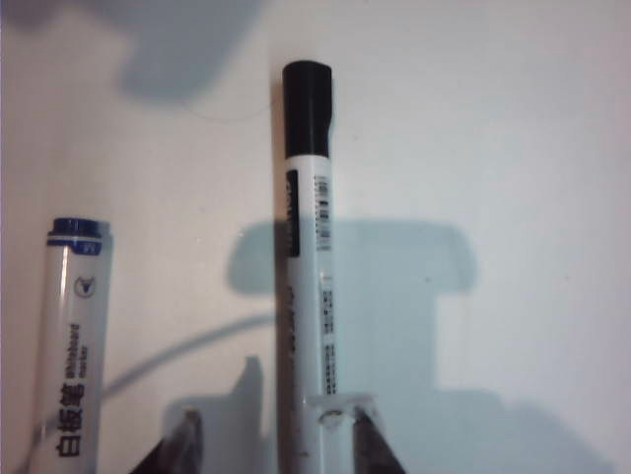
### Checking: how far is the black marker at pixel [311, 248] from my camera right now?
152 millimeters.

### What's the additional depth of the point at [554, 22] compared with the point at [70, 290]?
Depth difference is 30 millimeters.

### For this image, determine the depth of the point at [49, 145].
Its depth is about 155 millimeters.

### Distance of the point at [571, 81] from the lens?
Estimated at 170 millimeters.

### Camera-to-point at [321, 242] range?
Somewhere near 154 millimeters.

